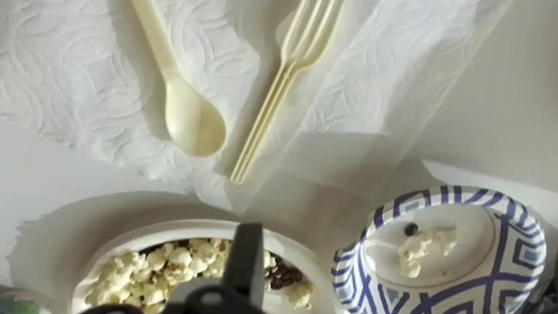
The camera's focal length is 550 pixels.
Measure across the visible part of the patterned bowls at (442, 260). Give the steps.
Real size ≈ 14.6 cm
Endpoints: (333, 281), (545, 242)
Size in the image = √((545 - 333)² + (281 - 242)²) = 216 px
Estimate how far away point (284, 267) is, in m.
0.42
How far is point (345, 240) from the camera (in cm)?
41.3
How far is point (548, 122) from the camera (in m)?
0.36
